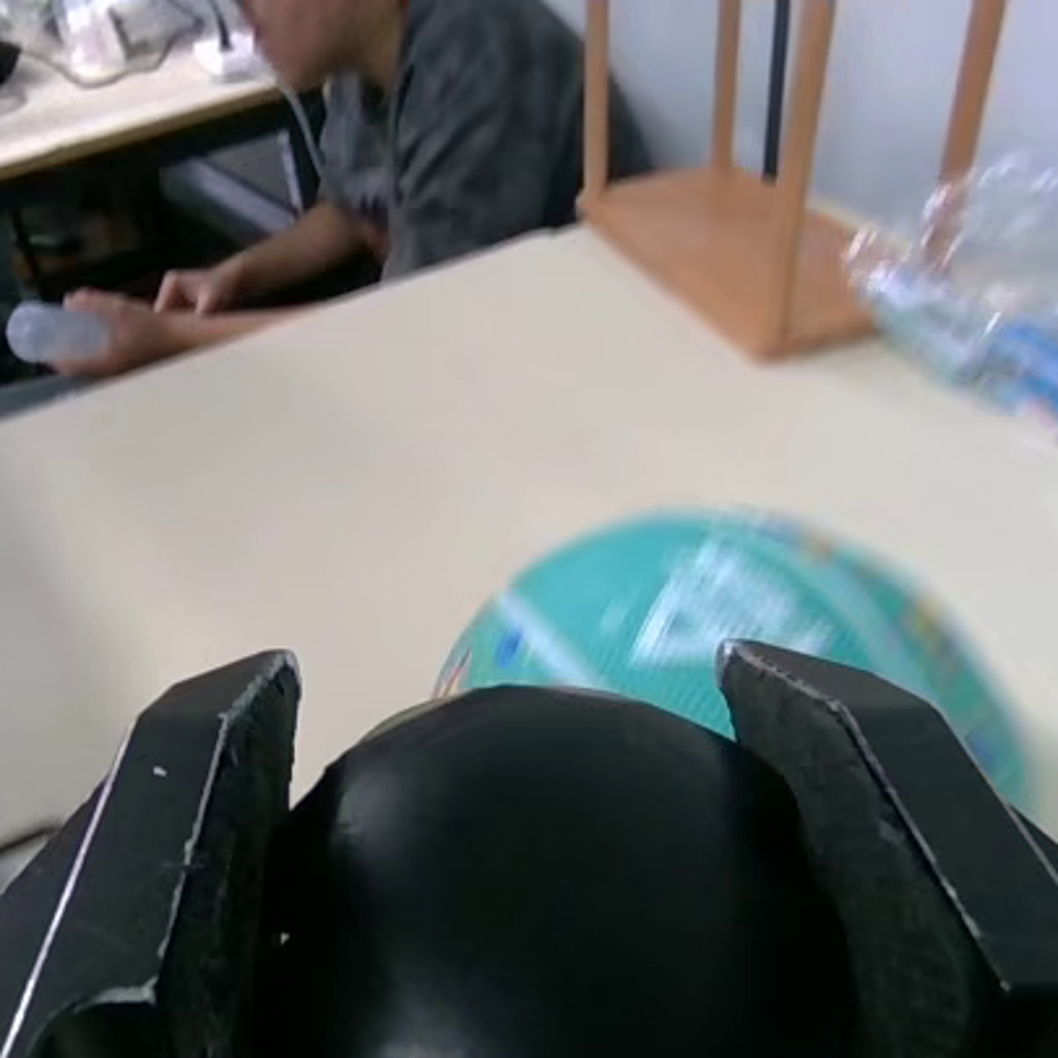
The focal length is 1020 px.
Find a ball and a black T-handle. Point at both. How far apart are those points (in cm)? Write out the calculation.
Ball: at (697, 592), depth ≈ 26.6 cm
Black T-handle: at (553, 965), depth ≈ 6.9 cm
Gap across the image ≈ 7.2 cm
Depth gap = 26.6 − 6.9 = 19.7 cm
Straight-line distance = √(gap across the image² + depth gap²) = √(7.2² + 19.7²) = 21.0 cm
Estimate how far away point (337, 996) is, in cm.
7.2
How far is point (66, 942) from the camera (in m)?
0.060
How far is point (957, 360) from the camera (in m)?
0.615
